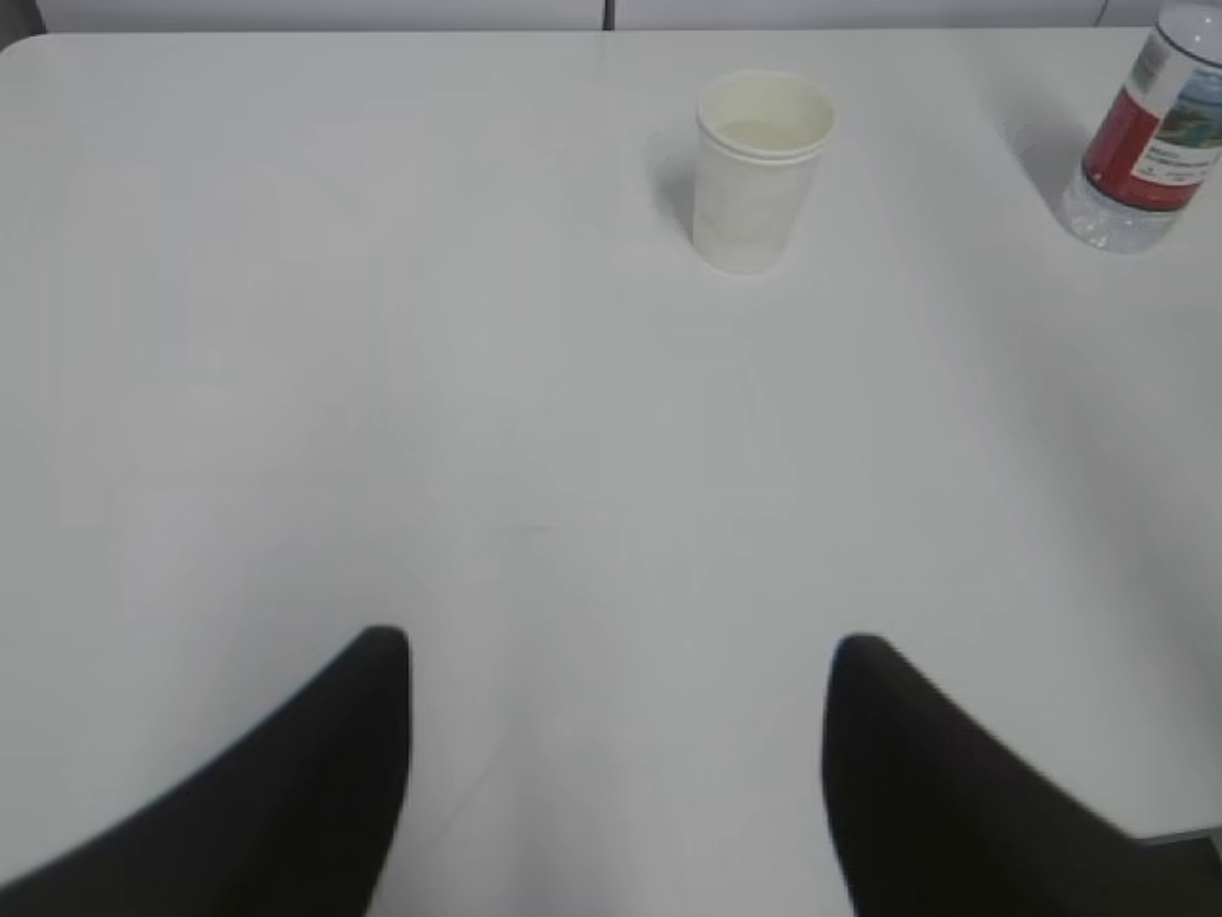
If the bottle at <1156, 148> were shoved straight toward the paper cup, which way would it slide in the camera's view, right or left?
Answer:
left
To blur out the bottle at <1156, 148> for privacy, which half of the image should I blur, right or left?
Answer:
right
